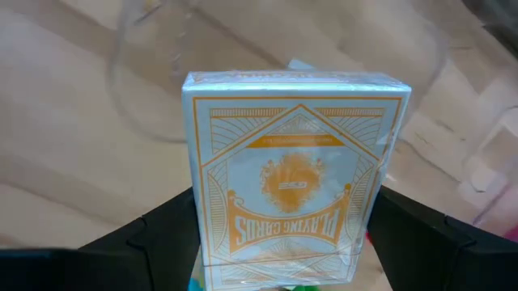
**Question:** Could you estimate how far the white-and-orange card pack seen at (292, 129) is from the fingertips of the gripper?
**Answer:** 41 mm.

